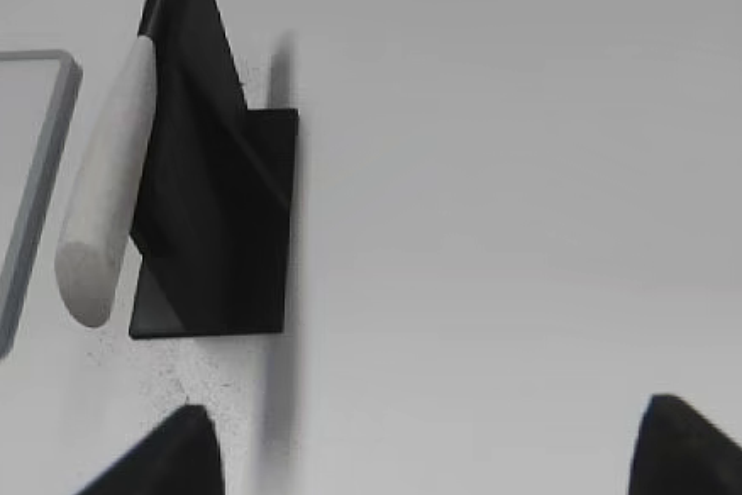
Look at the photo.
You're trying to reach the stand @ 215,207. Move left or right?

left

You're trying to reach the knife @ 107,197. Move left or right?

left

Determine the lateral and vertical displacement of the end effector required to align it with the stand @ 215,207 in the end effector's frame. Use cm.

Shift 10 centimeters left and 6 centimeters down.

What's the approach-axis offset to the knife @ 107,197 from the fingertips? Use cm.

About 19 centimeters, forward only.

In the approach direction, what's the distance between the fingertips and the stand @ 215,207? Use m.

Around 0.31 meters to go.

